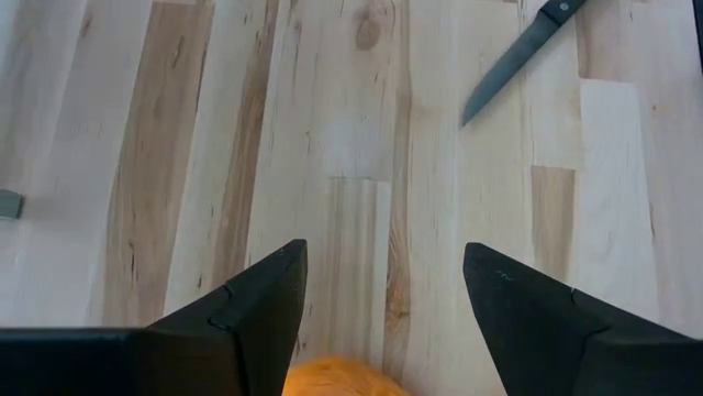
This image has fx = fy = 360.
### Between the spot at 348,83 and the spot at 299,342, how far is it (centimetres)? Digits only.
17.2

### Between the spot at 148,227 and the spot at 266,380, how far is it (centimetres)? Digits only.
18.4

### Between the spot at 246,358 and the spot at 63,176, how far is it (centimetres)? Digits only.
23.4

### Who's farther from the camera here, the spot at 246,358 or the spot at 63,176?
spot at 63,176

